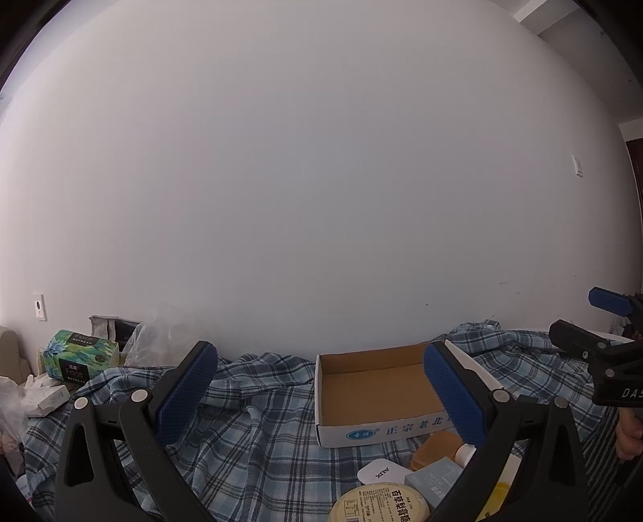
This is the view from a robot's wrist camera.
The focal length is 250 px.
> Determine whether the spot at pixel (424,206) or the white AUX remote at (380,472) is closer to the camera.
white AUX remote at (380,472)
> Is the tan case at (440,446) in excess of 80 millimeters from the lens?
Yep.
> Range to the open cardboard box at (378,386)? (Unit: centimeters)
34.8
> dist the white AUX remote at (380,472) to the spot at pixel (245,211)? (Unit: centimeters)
47.8
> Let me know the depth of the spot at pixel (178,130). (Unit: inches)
17.9
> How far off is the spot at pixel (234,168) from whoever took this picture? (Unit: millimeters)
470
